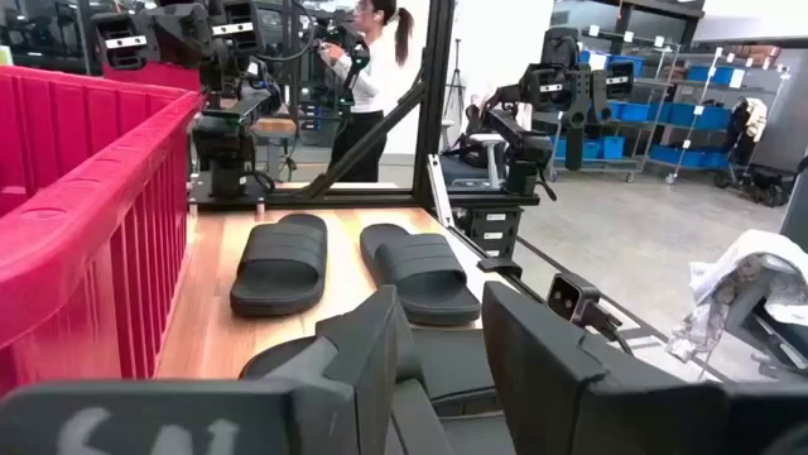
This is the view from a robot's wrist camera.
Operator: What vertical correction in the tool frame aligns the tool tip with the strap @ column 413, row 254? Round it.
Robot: For the arm to point straight at the strap @ column 413, row 254, its up/down shift in the gripper's frame is 13 centimeters down.
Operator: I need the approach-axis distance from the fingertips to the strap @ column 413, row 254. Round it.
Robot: The along-axis distance from the fingertips to the strap @ column 413, row 254 works out to 35 centimeters.
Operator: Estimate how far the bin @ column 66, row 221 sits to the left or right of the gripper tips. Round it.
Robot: The lateral move that lines the hand up with the bin @ column 66, row 221 is 9 centimeters to the left.
